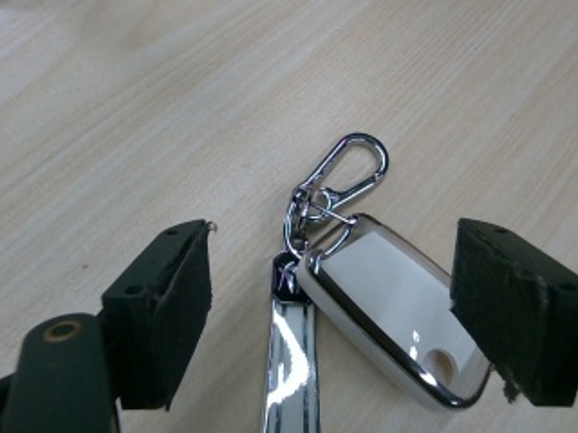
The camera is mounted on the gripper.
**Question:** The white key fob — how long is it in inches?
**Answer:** 2.6

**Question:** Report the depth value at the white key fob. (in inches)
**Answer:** 4.9

